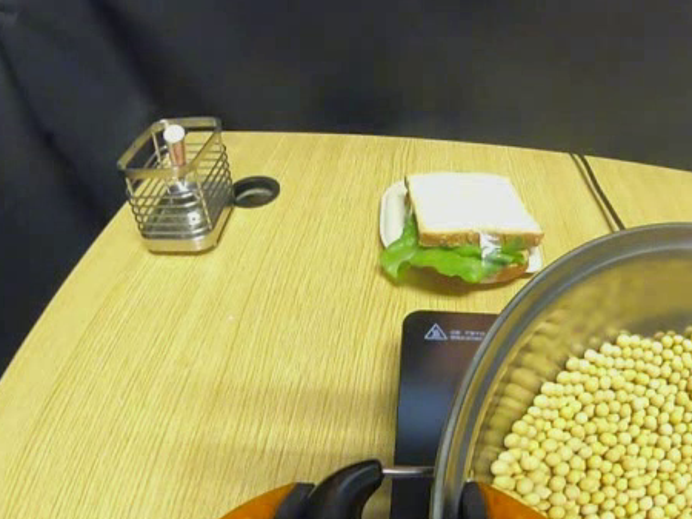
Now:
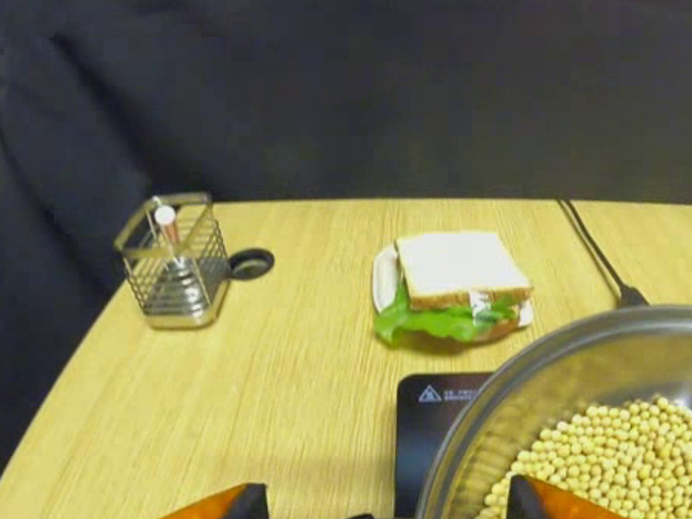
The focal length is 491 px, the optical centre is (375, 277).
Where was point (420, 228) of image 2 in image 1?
[431, 167]
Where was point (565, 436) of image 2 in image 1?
[593, 367]
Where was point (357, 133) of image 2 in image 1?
[374, 71]
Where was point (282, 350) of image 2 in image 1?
[283, 280]
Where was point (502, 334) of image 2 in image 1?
[510, 279]
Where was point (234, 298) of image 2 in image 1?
[236, 224]
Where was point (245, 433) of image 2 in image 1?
[240, 363]
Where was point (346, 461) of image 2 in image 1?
[345, 394]
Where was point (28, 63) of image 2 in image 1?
out of view
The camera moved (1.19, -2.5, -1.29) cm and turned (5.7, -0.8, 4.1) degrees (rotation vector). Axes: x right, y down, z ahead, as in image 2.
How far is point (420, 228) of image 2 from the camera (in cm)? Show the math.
Same point in image 1: (431, 167)
Lens distortion: too large to triangulate
Estimated depth ~ 61.2 cm
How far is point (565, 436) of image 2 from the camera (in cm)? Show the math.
Same point in image 1: (593, 367)
Lens distortion: too large to triangulate
Estimated depth ~ 23.8 cm
